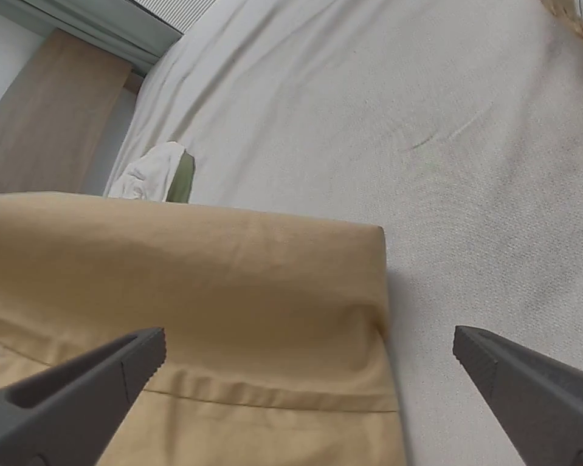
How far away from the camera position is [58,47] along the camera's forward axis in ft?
3.182

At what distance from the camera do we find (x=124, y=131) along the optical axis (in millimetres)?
1191

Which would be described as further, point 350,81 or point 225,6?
point 225,6

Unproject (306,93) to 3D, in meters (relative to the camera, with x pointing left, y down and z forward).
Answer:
(-0.017, -0.170, 0.361)

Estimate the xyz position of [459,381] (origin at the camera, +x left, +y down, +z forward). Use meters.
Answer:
(-0.101, 0.095, 0.176)

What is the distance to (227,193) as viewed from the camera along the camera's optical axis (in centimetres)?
42.9

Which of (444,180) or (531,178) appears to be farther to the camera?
(444,180)

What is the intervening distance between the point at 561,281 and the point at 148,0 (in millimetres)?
1516

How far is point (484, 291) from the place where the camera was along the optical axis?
178 millimetres

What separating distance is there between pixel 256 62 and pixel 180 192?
25.9 cm

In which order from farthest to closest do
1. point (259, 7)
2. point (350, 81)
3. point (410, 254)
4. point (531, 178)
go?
point (259, 7) → point (350, 81) → point (410, 254) → point (531, 178)

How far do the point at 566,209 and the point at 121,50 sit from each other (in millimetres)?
1520

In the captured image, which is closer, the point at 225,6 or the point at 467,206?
the point at 467,206

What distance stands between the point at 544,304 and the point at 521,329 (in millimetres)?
20

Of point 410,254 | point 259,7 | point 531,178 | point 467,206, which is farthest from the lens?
point 259,7

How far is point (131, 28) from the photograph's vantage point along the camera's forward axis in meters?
1.027

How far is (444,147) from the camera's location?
0.713 feet

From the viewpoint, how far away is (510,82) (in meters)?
0.184

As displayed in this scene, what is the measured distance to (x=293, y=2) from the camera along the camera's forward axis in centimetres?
46.9

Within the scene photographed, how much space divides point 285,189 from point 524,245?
0.783 feet

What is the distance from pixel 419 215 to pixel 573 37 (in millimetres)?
181

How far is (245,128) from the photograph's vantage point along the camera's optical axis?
0.444m

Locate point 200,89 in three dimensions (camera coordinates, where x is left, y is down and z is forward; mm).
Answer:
(207, -313, 637)
